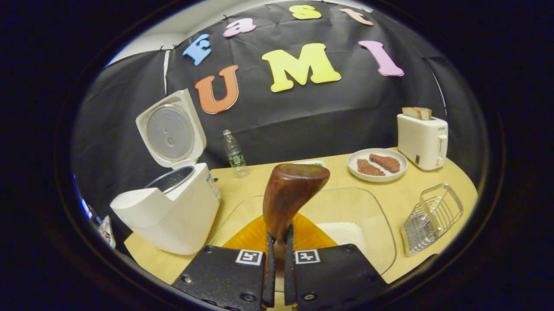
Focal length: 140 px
- Which is nearer to the camera, would you say: the spot at (227, 160) or the spot at (292, 65)?
- The spot at (292, 65).
- Along the viewing direction, how far away is the spot at (351, 179)?
- ~366 mm.
- Estimate how far the spot at (196, 141) lies from the spot at (227, 160) in the physical scene.
- ~431 mm.
- The spot at (228, 108) and the spot at (196, 141): which is further from the camera?
- The spot at (228, 108).
- Guess how far the spot at (321, 255) is from the lens.
- ~60 mm.
- Distance of the spot at (292, 65) relative to the spot at (228, 108)?
- ~430 mm.
- What's the 3D distance the spot at (351, 179) to the spot at (321, 255)?
- ~359 mm.
